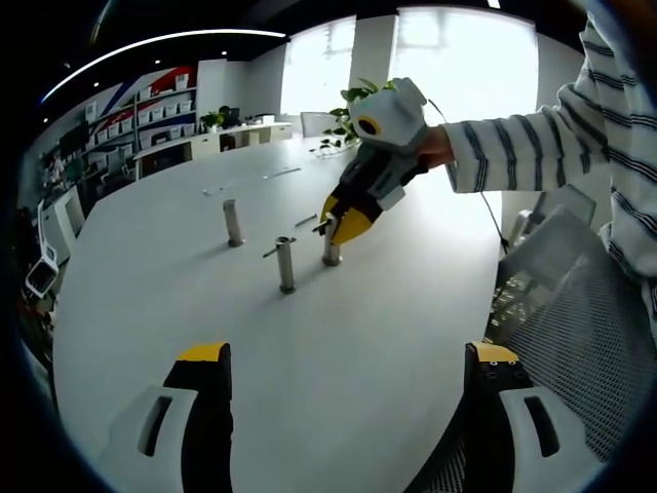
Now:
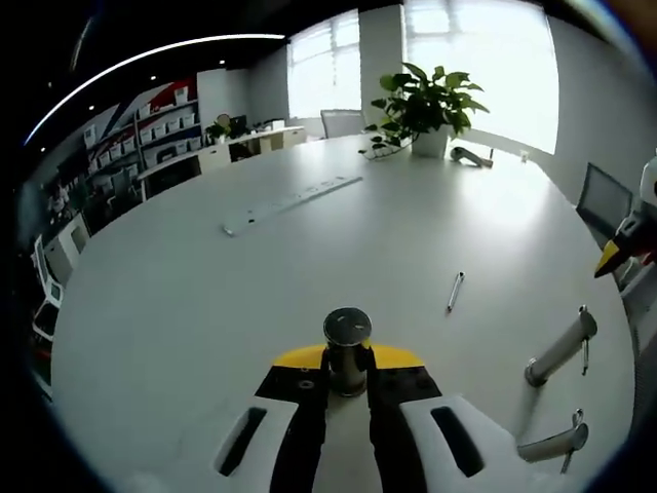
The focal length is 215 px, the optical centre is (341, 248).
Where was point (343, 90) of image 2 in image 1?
[331, 92]
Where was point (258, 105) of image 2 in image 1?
[252, 98]
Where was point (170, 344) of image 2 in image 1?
[167, 235]
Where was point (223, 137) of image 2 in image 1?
[215, 126]
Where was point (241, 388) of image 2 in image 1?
[195, 244]
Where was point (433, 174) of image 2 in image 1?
hidden
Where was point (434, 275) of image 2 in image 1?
[300, 214]
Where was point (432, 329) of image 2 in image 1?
[282, 231]
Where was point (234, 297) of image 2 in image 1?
[203, 218]
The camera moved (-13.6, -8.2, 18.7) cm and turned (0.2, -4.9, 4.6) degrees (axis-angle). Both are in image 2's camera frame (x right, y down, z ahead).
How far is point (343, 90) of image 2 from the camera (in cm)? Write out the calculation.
Same point in image 1: (331, 92)
Lens distortion: too large to triangulate
Estimated depth ≈ 260.5 cm
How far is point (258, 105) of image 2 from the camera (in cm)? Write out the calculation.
Same point in image 1: (252, 98)
Lens distortion: too large to triangulate
Estimated depth ≈ 396.2 cm
